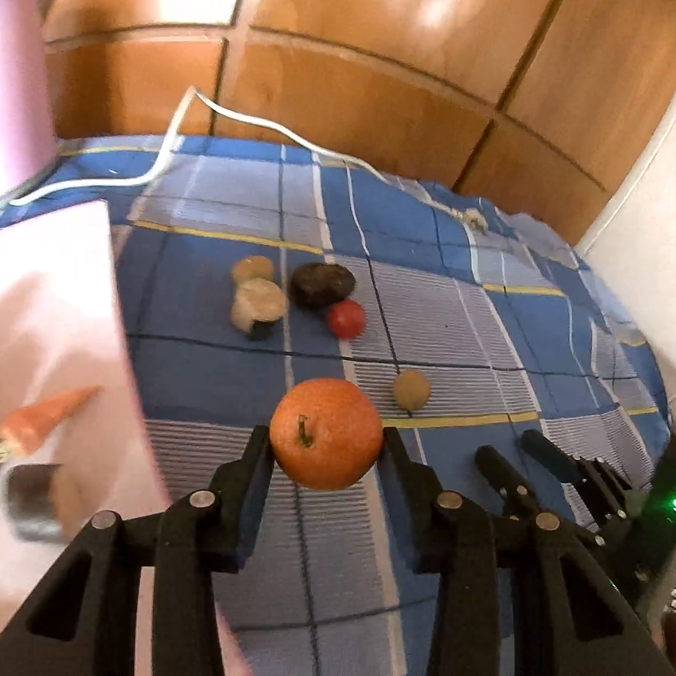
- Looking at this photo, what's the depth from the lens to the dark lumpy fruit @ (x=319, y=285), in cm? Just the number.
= 22.3
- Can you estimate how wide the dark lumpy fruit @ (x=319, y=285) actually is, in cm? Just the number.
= 4.5
